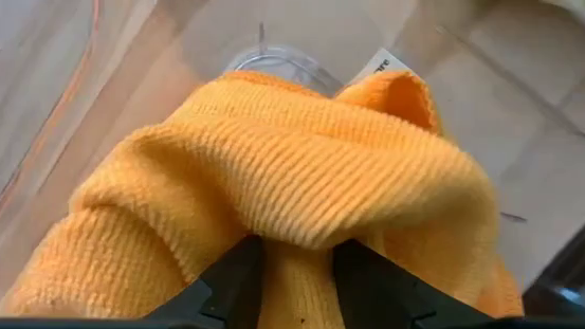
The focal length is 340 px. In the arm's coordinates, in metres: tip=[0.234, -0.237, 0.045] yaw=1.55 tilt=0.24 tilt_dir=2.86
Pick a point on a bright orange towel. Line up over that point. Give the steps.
Bright orange towel: at (289, 181)
Going straight down, the gripper lands at: (301, 253)
Error right in the image ≈ -0.007 m
Error up in the image ≈ 0.026 m
Image right, in the arm's axes = (cos(yaw), sin(yaw)) = (cos(1.55), sin(1.55)) = (0.021, 1.000)
Image up, in the arm's axes = (-sin(yaw), cos(yaw)) = (-1.000, 0.021)
Move = error right × image right + error up × image up = -0.007 × (0.021, 1.000) + 0.026 × (-1.000, 0.021) = (-0.026, -0.006) m
Goal = tip + move = (0.234, -0.237) + (-0.026, -0.006) = (0.208, -0.243) m
Distance to move = √((-0.026)² + (-0.006)²) = 0.027 m
Already lined up (within 0.02 m)? 0.027 ≥ 0.02, so no
